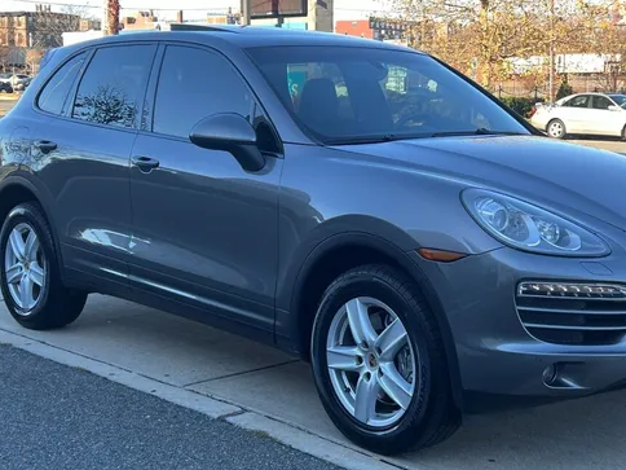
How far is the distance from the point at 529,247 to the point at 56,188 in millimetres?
3266

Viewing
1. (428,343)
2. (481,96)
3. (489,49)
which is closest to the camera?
(428,343)

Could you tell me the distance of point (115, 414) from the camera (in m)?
4.66

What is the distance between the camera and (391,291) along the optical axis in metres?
3.85

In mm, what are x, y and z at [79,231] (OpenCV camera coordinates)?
(-1337, -22, 5670)

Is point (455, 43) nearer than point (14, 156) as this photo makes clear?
No

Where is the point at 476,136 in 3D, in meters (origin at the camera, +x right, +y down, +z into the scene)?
(0.82, -0.49, 4.83)

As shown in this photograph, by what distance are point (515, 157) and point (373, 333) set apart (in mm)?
1006

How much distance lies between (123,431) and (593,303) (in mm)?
2174

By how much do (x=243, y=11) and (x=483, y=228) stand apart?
62.4 ft

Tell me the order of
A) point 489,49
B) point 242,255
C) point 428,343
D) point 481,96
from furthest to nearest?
point 489,49
point 481,96
point 242,255
point 428,343

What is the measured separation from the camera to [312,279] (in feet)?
14.0

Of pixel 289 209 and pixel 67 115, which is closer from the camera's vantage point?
pixel 289 209

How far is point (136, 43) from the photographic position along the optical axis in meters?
5.59

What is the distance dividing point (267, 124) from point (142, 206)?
101cm

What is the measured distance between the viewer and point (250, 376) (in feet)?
17.3

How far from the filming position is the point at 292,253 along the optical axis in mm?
4303

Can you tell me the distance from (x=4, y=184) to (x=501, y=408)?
3915 mm

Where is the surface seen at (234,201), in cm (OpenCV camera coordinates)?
(-37, -16, 460)

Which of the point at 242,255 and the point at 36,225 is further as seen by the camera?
the point at 36,225

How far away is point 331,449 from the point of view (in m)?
4.14

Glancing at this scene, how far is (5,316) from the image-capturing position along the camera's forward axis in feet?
22.0

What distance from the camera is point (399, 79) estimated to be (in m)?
5.10
